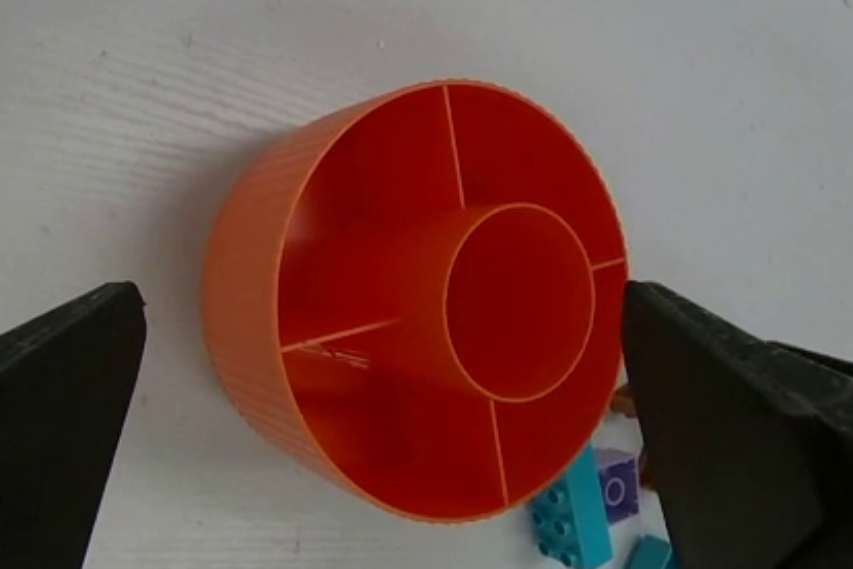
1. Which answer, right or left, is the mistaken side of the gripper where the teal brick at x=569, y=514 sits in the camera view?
Left
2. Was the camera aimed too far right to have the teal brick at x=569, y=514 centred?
No
